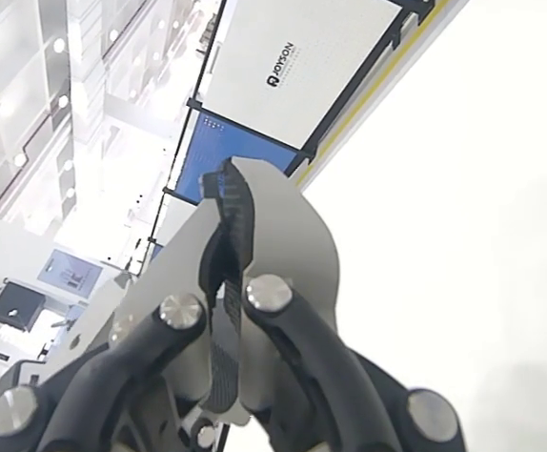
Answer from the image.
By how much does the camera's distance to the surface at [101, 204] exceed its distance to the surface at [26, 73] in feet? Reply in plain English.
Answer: In this image, the surface at [101, 204] is behind the surface at [26, 73] by roughly 3.1 ft.
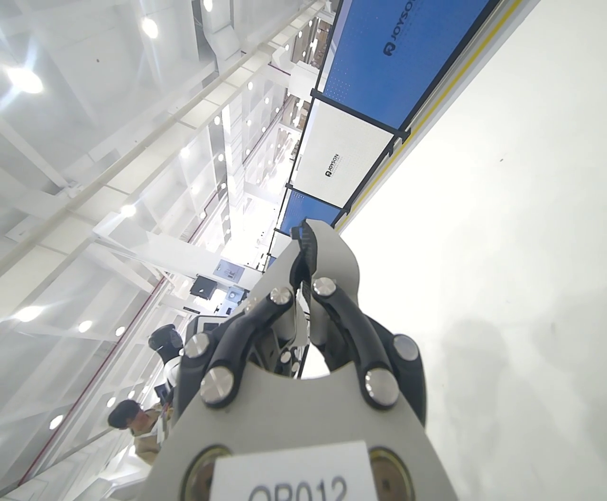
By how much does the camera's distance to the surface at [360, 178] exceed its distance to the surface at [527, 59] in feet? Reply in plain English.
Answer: In this image, the surface at [360, 178] is behind the surface at [527, 59] by roughly 8.4 ft.
